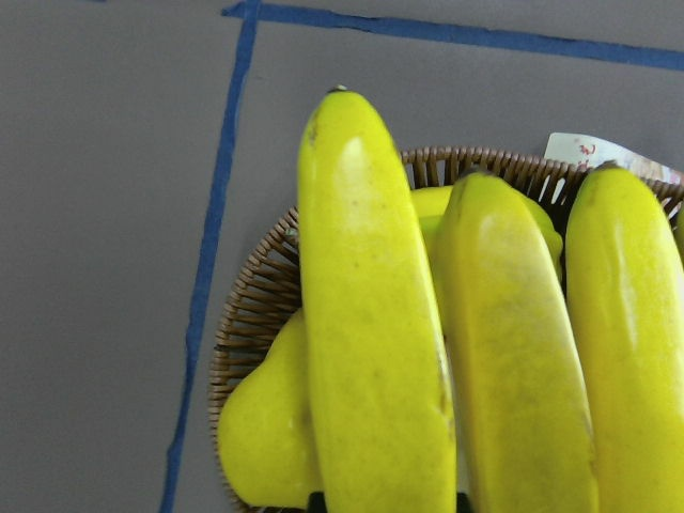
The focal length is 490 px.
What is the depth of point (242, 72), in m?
0.285
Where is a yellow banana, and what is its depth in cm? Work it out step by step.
Pixel: (378, 366)
Endpoints: (304, 308), (434, 298)
Apparent size = √((434 - 304)² + (308 - 298)²) = 130 px
True size ≈ 3.7 cm
Depth = focal length × true size / apparent size = 490 × 3.7 / 130 = 13.9 cm
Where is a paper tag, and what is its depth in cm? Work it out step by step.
Pixel: (575, 149)
Endpoints: (547, 144), (662, 165)
Apparent size = √((662 - 547)² + (165 - 144)²) = 117 px
True size ≈ 5.9 cm
Depth = focal length × true size / apparent size = 490 × 5.9 / 117 = 24.7 cm
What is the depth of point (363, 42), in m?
0.278
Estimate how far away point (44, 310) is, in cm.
29.6
